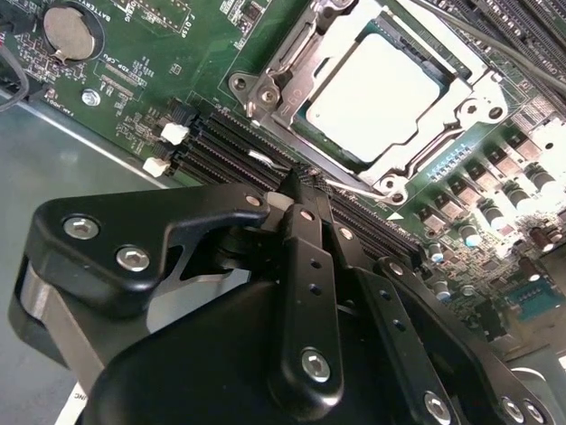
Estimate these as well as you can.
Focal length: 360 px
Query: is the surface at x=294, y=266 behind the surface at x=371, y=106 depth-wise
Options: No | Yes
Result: No
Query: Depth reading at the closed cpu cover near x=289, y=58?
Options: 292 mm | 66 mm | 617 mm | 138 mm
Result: 138 mm
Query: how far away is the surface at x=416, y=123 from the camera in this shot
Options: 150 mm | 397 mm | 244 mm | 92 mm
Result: 150 mm
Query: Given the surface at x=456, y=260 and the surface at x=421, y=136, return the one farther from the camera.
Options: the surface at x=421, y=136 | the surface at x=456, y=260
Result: the surface at x=456, y=260
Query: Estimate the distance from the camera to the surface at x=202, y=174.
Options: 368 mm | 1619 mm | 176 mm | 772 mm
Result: 176 mm
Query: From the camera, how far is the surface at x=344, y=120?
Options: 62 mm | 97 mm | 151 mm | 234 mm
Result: 151 mm
